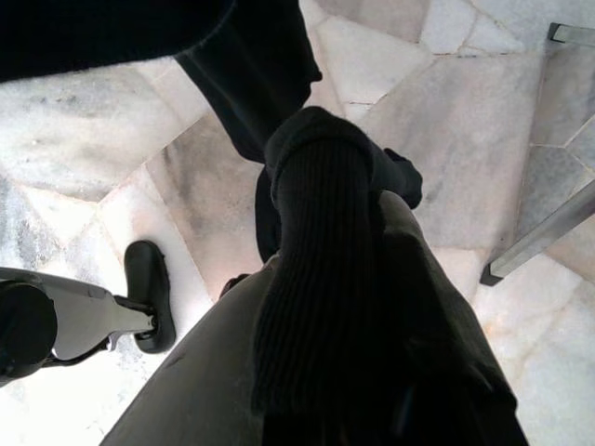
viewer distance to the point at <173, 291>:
25.3 inches
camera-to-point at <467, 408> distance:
2.5 inches
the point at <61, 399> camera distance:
26.0 inches
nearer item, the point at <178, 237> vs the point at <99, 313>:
the point at <99, 313>
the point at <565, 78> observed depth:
23.7 inches
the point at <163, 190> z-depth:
25.4 inches
